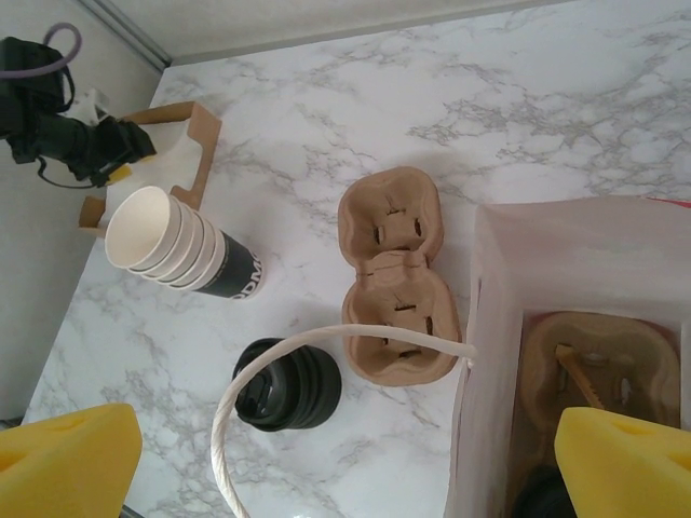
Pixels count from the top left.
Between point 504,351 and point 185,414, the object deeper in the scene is point 185,414.
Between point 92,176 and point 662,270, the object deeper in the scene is point 92,176.
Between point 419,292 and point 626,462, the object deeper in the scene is point 419,292.
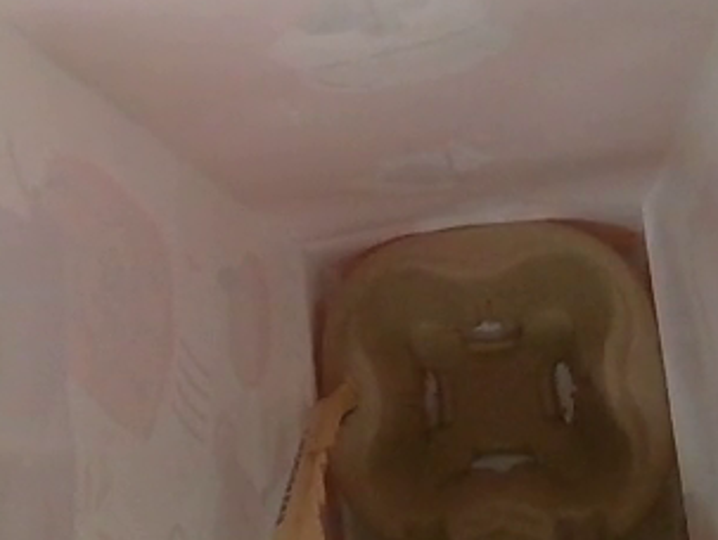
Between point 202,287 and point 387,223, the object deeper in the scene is point 387,223.
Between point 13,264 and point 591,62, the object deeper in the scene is point 591,62.
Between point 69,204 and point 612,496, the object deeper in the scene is point 612,496.
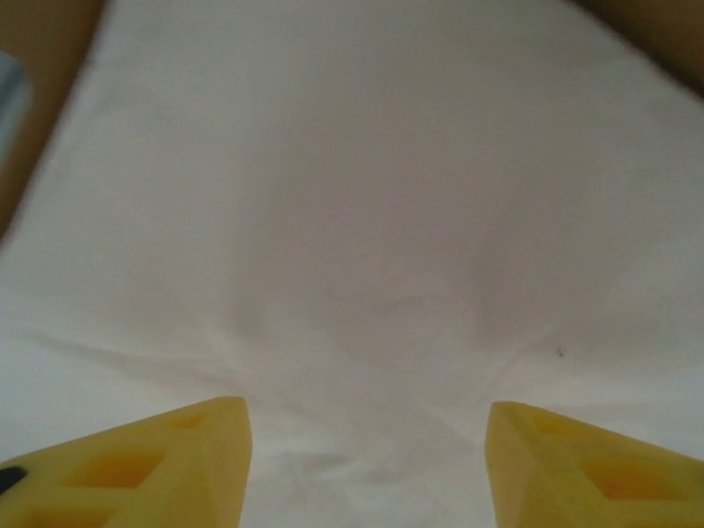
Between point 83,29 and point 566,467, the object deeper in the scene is point 83,29.
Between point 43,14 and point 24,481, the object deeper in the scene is point 43,14.
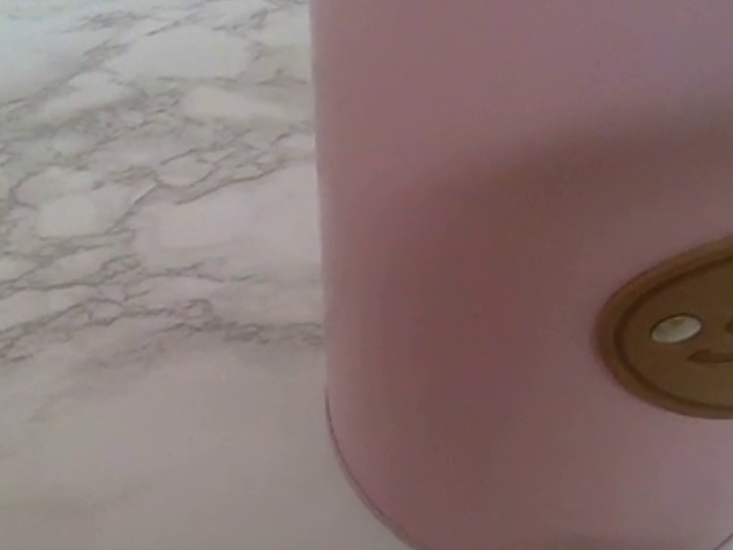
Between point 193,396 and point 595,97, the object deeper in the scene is point 193,396.
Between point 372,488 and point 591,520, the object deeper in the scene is point 372,488.
